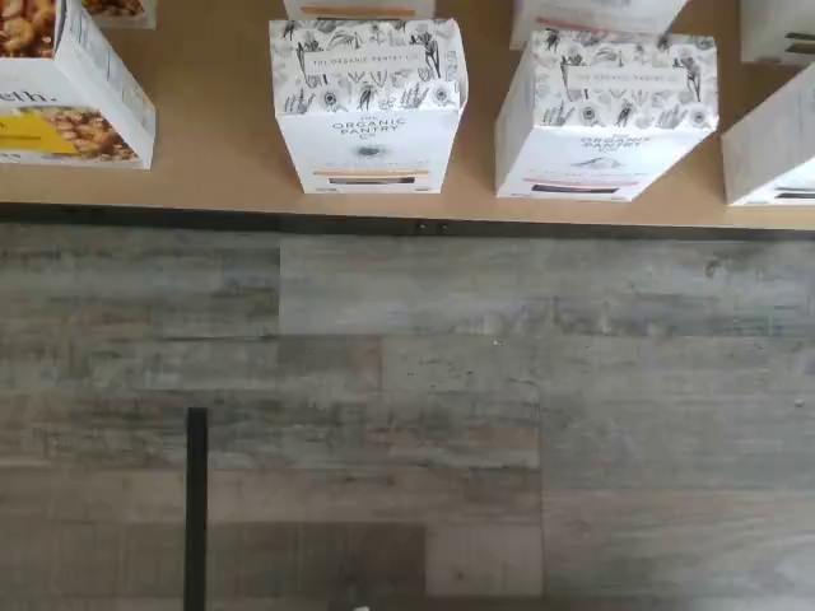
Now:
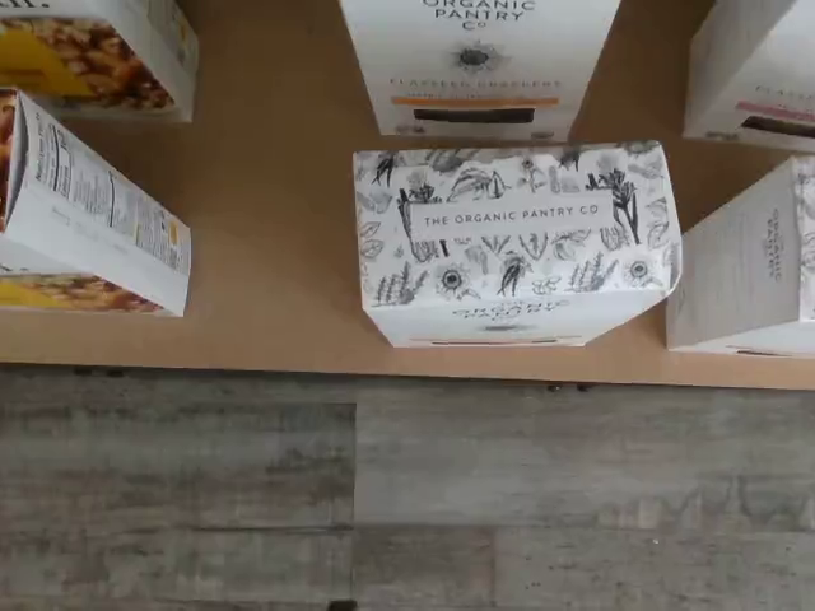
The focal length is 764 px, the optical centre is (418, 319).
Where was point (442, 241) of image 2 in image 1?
[324, 74]
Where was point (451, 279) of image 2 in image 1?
[329, 98]
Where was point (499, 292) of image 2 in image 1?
[359, 107]
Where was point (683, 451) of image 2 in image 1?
[515, 281]
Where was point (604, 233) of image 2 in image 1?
[420, 71]
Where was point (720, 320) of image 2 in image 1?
[512, 153]
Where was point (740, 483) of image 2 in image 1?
[554, 302]
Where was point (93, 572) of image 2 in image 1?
[80, 370]
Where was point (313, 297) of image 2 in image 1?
[246, 157]
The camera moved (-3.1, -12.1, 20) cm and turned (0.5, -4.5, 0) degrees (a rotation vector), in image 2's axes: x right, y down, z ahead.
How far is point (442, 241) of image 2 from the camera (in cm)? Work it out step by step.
In image 1: (324, 74)
Lens distortion: small
Without the rotation = (324, 74) rotated by (-0.5, 4.5, 0) degrees = (385, 83)
Disparity in y = 83 - 241 = -158 px
Pixels from centre = 83 - 319 = -236 px
Depth = (focal length * move down - pixels from centre * move ahead) / disparity = (764 * (-12.1) - (-236) * 20) / (-158) = (-9244.4 - (-4720)) / (-158) = -4524.4 / (-158) = 28.6 cm
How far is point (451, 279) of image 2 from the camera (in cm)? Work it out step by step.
In image 1: (329, 98)
Lens distortion: small
Without the rotation = (329, 98) rotated by (-0.5, 4.5, 0) degrees = (390, 107)
Disparity in y = 107 - 279 = -172 px
Pixels from centre = 107 - 319 = -212 px
Depth = (focal length * move down - pixels from centre * move ahead) / disparity = (764 * (-12.1) - (-212) * 20) / (-172) = (-9244.4 - (-4240)) / (-172) = -5004.4 / (-172) = 29.1 cm
